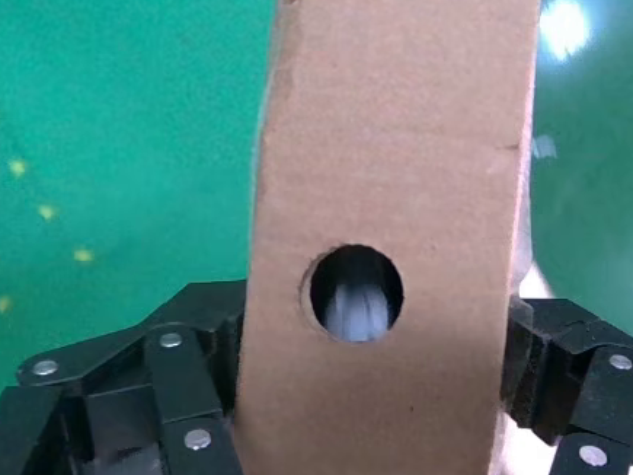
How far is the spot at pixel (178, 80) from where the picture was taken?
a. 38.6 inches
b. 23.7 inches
b.

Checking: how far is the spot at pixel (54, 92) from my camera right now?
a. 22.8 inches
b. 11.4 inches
a.

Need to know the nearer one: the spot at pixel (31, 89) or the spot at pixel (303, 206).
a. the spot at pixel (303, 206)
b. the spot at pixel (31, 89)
a.

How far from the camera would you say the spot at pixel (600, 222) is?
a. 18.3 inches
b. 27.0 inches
b.

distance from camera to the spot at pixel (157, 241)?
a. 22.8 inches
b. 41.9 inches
a.

